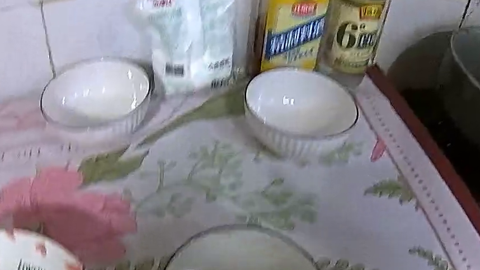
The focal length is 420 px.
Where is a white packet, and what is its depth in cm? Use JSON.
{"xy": [188, 15], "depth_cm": 43.7}
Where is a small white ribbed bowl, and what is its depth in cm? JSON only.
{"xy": [297, 113], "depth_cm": 47.2}
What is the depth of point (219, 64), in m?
0.481
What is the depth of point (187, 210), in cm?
39.7
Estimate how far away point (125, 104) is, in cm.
45.0
